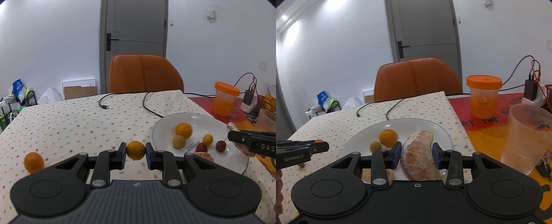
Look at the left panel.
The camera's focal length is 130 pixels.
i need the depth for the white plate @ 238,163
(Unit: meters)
0.195 meters

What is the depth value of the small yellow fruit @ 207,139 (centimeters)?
23.9 centimeters

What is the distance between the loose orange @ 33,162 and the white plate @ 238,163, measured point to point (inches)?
15.4 inches

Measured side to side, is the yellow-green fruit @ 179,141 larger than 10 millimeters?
Yes

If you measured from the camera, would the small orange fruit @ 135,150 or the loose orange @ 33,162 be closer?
The small orange fruit

